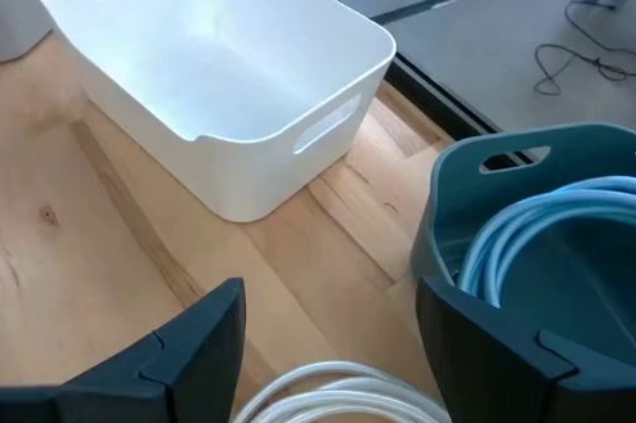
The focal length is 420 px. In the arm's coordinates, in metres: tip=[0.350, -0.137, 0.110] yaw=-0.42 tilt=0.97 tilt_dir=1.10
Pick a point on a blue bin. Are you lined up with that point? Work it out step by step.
Blue bin: pixel (561, 257)
Where the gripper would land if lowered straight down: (308, 396)
Gap right in the image ≈ 0.166 m
Gap up in the image ≈ 0.090 m
Image right, in the arm's axes = (cos(yaw), sin(yaw)) = (cos(-0.42), sin(-0.42)) = (0.913, -0.408)
Image up, in the arm's axes = (-sin(yaw), cos(yaw)) = (0.408, 0.913)
Move = gap right · image right + gap up · image up = 0.166 · (0.913, -0.408) + 0.090 · (0.408, 0.913) = (0.188, 0.014) m
Target = tip + move = (0.350, -0.137) + (0.188, 0.014) = (0.538, -0.123) m
Length of the move = √(0.188² + 0.014²) = 0.189 m
Lined up (within 0.02 m)? 0.189 ≥ 0.02, so no
